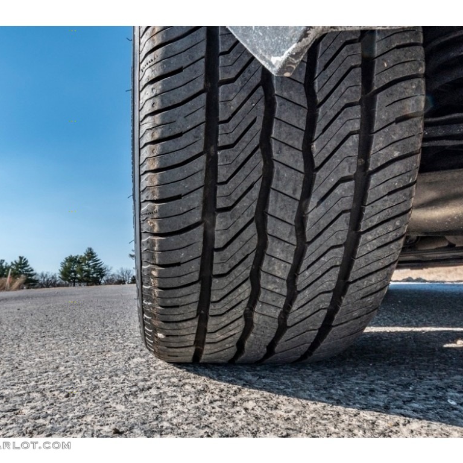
Euclidean point (x=280, y=58)–the tire at (x=271, y=189) (cm):
12.0
distance camera to the tire (cm):
42.4
point (x=283, y=297) z-depth (cm):
46.5
